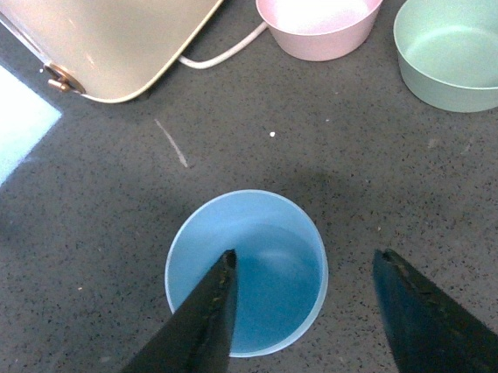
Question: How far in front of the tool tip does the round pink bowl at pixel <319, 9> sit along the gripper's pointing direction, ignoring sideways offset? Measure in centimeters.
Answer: 31.2 cm

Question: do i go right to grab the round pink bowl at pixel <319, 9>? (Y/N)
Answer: Y

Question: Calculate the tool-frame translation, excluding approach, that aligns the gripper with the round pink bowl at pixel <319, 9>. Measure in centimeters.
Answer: 4.5 cm right, 4.3 cm up

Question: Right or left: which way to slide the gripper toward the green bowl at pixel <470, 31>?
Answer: right

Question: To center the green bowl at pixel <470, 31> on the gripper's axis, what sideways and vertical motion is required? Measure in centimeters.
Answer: 17.0 cm right, 3.1 cm up

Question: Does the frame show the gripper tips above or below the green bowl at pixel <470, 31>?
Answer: below

